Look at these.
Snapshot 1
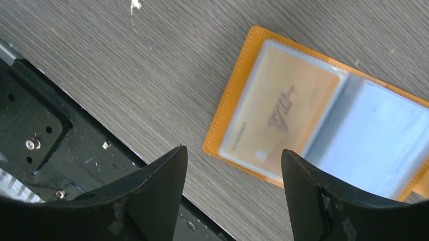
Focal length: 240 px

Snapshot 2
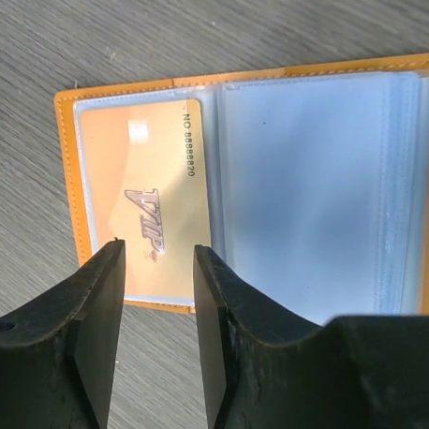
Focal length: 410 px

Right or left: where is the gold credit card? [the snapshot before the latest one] right
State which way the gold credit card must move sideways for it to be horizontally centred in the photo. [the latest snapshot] right
